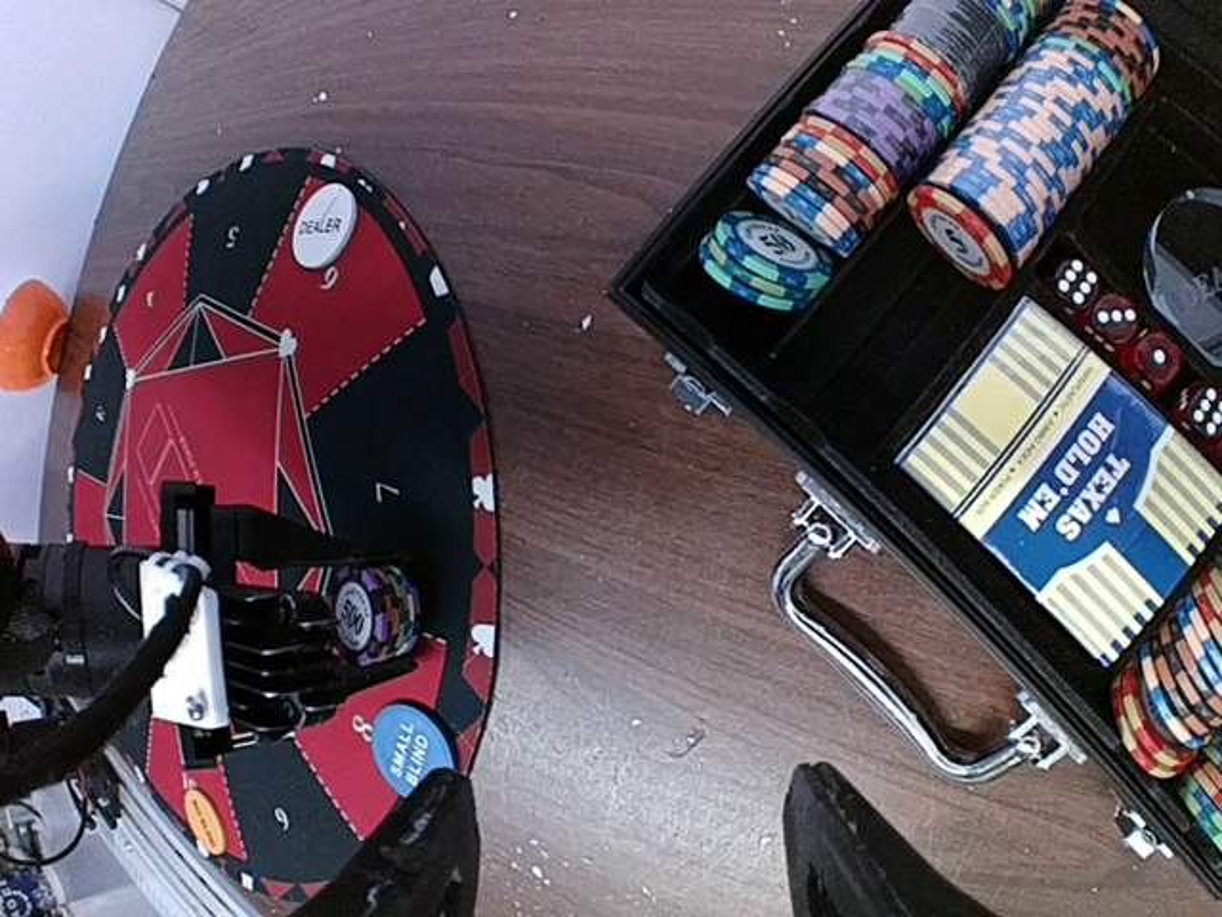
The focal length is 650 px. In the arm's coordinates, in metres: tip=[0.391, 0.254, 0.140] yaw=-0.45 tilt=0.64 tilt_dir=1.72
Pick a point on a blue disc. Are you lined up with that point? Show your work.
Blue disc: pixel (413, 746)
Spot straight below the gripper: (773, 648)
Offset right in the image ≈ -0.155 m
Offset up in the image ≈ -0.055 m
Image right, in the arm's axes = (cos(yaw), sin(yaw)) = (cos(-0.45), sin(-0.45)) = (0.900, -0.435)
Image up, in the arm's axes = (-sin(yaw), cos(yaw)) = (0.435, 0.900)
Move = offset right × image right + offset up × image up = -0.155 × (0.900, -0.435) + (-0.055) × (0.435, 0.900) = (-0.163, 0.018) m
Target = tip + move = (0.391, 0.254) + (-0.163, 0.018) = (0.228, 0.272) m
Length of the move = √((-0.163)² + 0.018²) = 0.164 m
Lined up (within 0.02 m)? 0.164 ≥ 0.02, so no
